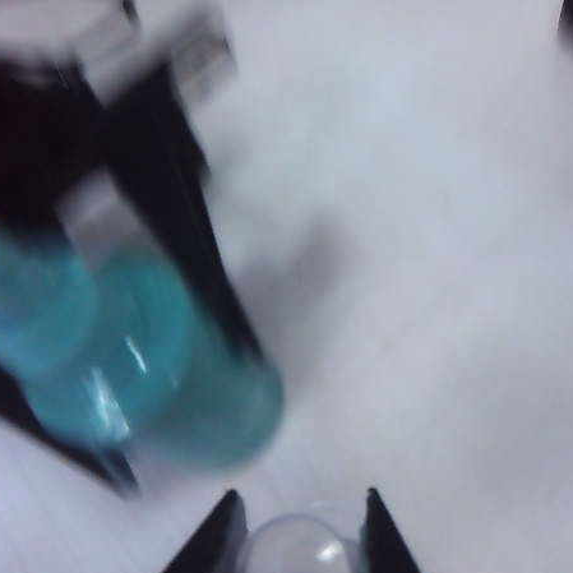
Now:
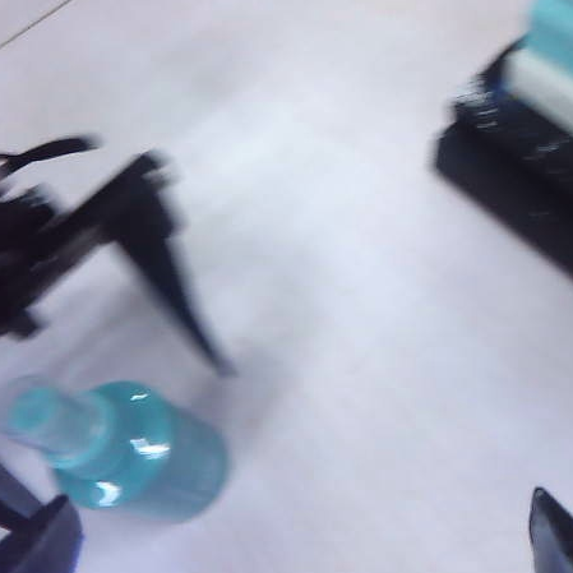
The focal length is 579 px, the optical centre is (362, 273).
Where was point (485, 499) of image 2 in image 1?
out of view
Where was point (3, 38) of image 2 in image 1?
out of view
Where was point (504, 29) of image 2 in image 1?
out of view
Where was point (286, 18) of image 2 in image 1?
out of view
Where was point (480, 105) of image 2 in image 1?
out of view
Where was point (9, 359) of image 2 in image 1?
hidden
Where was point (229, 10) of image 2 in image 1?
out of view
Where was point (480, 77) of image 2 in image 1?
out of view
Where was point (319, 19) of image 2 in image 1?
out of view
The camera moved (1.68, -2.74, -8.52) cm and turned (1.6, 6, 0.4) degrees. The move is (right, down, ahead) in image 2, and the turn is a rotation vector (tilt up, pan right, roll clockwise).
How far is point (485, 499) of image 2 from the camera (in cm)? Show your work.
Same point in image 1: out of view, so can't triangulate
Depth ≈ 26.0 cm
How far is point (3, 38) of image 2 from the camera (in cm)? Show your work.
Same point in image 1: out of view, so can't triangulate
Depth ≈ 44.7 cm
